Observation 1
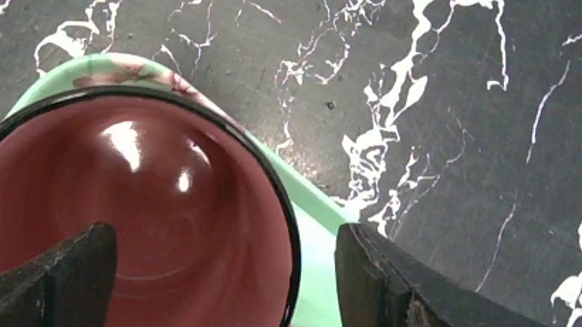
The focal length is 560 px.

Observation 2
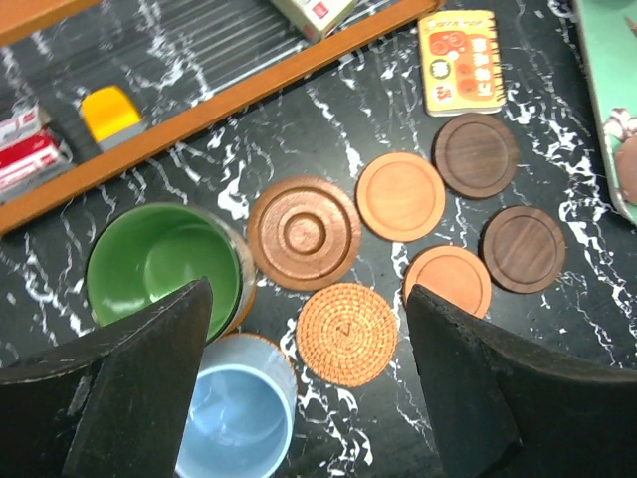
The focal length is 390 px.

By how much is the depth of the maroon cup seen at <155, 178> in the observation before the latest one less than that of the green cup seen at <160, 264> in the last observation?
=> 149 millimetres
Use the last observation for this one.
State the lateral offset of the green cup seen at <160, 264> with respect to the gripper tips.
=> 134 millimetres left
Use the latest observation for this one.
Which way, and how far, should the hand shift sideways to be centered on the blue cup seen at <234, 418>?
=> 68 millimetres left
